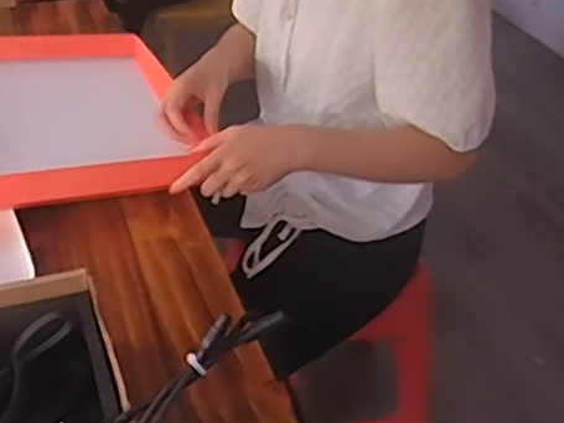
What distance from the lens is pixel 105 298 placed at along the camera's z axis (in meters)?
0.711

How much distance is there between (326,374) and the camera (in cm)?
166.6

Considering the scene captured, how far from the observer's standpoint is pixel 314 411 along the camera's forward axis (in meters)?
1.641

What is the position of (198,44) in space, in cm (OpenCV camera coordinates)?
(-25.7, -51.8, 233.1)

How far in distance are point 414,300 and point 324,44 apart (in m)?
0.469

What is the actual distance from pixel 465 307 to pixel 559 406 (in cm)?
29.1

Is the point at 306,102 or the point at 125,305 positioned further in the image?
the point at 306,102

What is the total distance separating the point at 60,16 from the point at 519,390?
1184 millimetres

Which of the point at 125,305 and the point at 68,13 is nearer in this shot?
the point at 125,305

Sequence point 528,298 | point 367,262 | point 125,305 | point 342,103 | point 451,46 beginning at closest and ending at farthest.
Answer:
point 125,305, point 451,46, point 342,103, point 367,262, point 528,298

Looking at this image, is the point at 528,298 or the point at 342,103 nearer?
the point at 342,103

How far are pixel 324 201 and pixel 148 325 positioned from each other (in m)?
0.390

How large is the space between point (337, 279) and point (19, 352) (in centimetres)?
67.6

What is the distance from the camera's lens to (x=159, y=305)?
70.2 cm

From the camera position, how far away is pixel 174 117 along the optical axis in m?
0.884

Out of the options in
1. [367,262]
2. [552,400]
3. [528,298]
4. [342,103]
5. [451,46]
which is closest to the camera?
[451,46]

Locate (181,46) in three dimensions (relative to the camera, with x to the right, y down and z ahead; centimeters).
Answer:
(-31.2, -51.3, 233.9)

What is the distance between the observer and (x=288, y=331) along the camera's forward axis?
3.814 feet

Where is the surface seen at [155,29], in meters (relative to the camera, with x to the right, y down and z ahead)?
(-0.389, -0.561, 2.315)

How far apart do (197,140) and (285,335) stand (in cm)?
40.9

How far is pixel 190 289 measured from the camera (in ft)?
2.361

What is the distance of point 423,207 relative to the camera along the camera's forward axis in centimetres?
106.0

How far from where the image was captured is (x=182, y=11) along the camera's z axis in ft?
7.474
